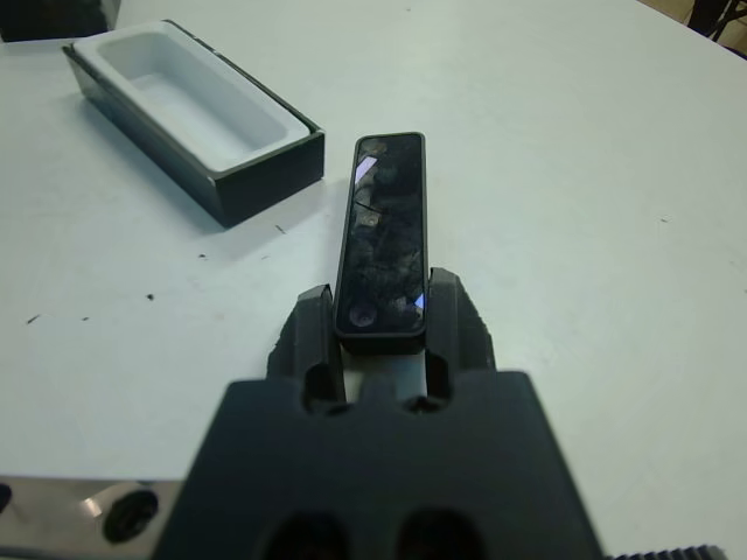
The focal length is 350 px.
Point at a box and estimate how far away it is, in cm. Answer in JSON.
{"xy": [193, 111], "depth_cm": 14.8}
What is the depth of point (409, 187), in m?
0.12
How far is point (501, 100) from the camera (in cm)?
20.9
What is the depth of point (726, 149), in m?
0.23
